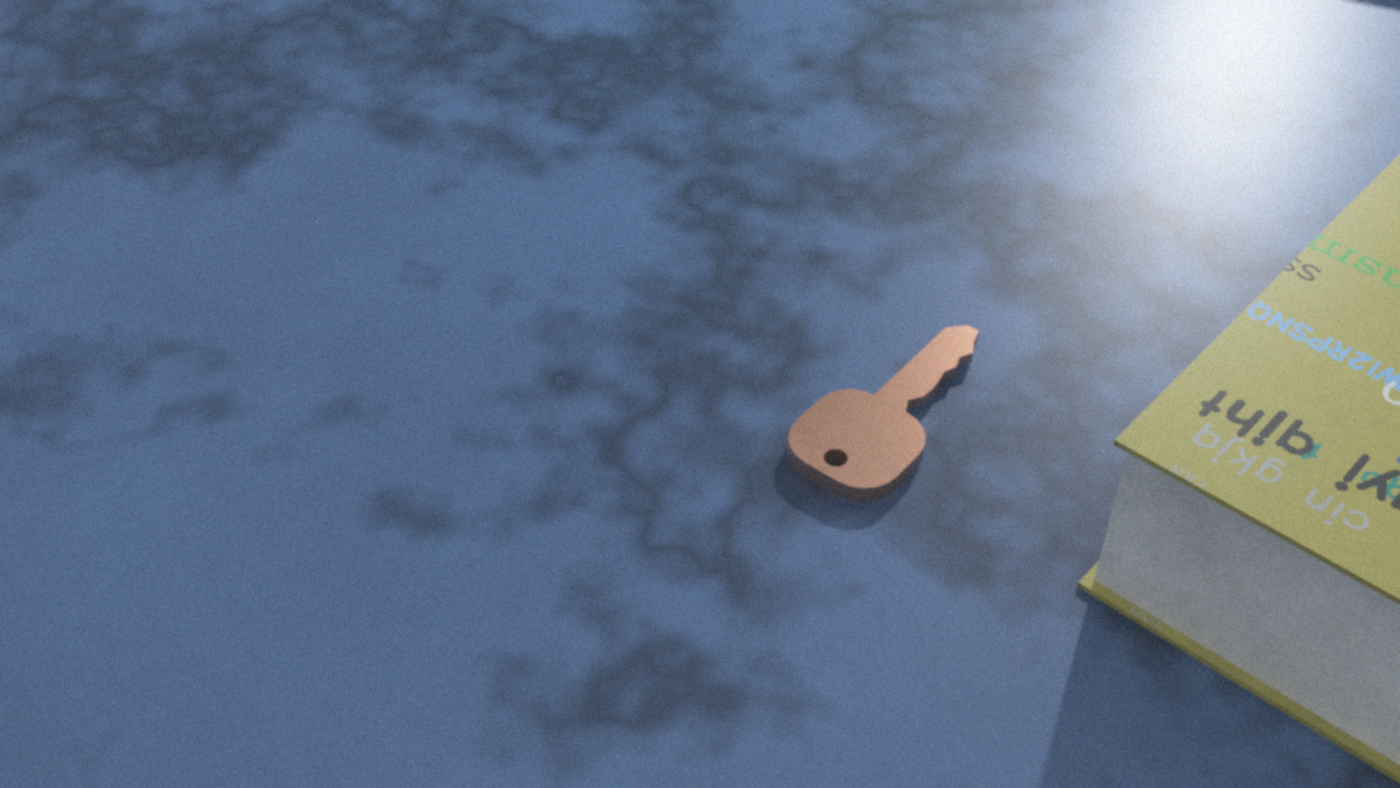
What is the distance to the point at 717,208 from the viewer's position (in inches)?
13.16

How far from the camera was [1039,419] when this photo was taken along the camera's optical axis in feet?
0.967

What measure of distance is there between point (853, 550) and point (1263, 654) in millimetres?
63

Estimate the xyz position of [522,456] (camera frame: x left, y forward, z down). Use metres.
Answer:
(0.029, 0.287, 0.010)

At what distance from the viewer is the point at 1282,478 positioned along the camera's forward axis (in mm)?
241

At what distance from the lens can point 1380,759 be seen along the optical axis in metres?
0.246

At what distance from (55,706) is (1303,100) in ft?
0.873

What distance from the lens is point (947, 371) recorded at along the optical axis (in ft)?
0.981

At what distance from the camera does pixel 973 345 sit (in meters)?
0.305

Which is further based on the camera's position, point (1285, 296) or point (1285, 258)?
point (1285, 258)

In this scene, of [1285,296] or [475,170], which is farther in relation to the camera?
[475,170]

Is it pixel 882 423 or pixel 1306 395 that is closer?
pixel 1306 395

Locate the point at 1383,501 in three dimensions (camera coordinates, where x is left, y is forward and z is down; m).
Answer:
(-0.093, 0.238, 0.015)

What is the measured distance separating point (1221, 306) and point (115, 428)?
19.4 centimetres

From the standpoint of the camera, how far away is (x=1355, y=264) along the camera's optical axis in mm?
274

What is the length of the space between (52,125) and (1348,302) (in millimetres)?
247

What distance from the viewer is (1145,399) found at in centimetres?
29.8
